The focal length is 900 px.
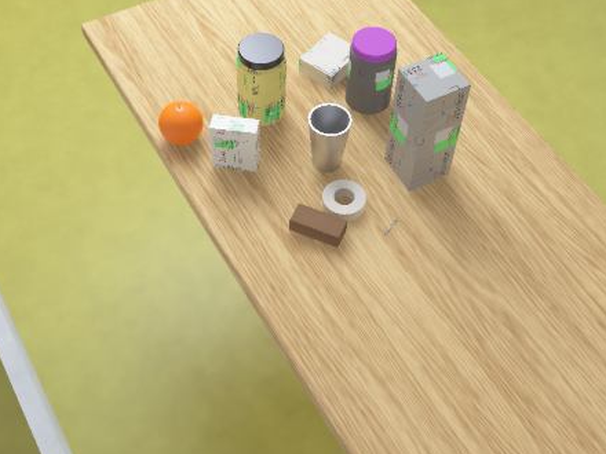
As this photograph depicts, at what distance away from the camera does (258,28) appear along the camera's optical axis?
5.247 feet

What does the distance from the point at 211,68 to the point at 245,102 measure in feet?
0.50

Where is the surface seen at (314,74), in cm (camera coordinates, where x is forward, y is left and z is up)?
(151.7, -2.0, 25.8)

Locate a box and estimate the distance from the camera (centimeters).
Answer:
(327,61), 151.1 centimeters

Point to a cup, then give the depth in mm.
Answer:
(325,145), 1346 mm

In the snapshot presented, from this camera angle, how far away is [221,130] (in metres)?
1.34

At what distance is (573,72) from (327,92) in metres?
1.24

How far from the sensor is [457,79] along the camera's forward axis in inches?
49.46

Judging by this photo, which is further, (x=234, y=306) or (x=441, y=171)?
(x=234, y=306)

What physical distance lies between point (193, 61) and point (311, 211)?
39.3 centimetres

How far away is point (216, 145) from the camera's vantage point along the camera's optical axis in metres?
1.37

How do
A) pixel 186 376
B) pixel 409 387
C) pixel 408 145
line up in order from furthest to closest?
pixel 186 376 > pixel 408 145 > pixel 409 387

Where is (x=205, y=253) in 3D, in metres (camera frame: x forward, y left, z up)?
(2.112, 0.227, -0.062)

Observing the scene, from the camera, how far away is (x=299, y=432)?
186.4 centimetres

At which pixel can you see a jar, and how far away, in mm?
[371,70], 1396 mm

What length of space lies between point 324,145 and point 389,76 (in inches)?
6.79

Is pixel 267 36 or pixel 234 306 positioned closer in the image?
pixel 267 36

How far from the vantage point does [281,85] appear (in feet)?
4.61

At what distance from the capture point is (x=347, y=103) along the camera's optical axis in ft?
4.88

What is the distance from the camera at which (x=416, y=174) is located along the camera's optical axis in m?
1.36
